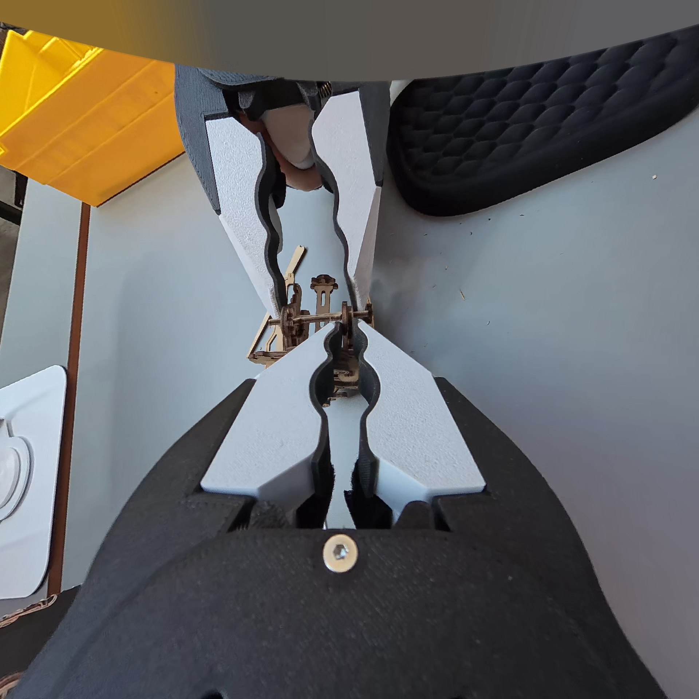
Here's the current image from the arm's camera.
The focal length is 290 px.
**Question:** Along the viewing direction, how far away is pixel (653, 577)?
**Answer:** Approximately 0.133 m

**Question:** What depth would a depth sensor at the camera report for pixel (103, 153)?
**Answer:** Approximately 0.329 m

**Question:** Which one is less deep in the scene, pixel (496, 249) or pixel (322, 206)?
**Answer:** Pixel (496, 249)

